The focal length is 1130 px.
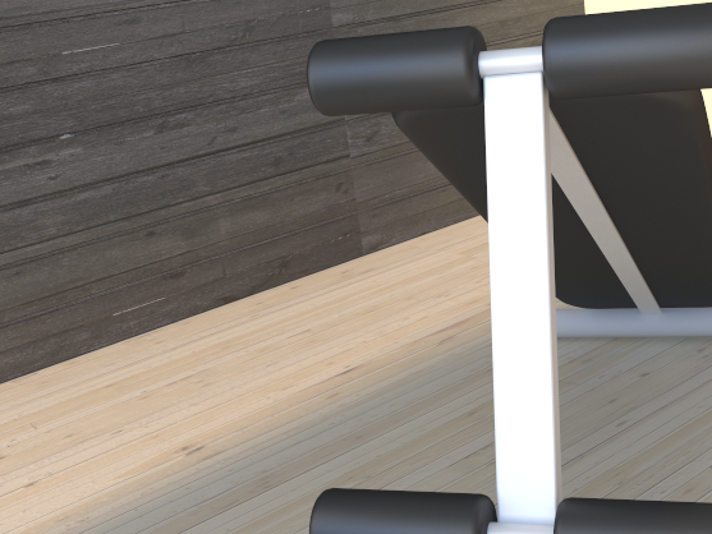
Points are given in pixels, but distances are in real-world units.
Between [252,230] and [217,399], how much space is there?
0.73m

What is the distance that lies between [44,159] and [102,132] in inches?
6.0

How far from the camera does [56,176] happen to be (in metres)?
2.57

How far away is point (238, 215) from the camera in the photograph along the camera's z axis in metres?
2.89

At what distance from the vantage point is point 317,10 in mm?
2958

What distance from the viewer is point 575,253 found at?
71.9 inches

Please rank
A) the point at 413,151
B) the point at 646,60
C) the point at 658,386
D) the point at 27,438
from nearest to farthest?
1. the point at 646,60
2. the point at 658,386
3. the point at 27,438
4. the point at 413,151

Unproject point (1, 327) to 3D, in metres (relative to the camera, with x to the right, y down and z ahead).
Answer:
(-0.78, 0.13, 2.54)

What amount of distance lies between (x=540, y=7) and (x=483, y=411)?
183cm

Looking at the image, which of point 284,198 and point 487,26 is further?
point 487,26

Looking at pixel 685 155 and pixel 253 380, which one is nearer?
pixel 685 155

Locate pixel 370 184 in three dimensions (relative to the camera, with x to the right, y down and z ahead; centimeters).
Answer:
(4, -23, 315)

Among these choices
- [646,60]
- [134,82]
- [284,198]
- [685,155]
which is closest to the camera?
[646,60]

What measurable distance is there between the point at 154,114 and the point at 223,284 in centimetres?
47

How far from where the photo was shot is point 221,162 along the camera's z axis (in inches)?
112

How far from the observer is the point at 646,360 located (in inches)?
85.8

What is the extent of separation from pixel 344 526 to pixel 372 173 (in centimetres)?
207

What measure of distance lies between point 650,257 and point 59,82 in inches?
55.2

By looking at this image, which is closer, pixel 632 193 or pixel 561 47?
pixel 561 47

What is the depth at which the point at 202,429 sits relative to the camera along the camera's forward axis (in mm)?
2153

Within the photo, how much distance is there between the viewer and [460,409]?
6.82ft

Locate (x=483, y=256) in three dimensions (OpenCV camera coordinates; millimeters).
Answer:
(341, -29, 3016)

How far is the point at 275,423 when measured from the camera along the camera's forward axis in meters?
2.13
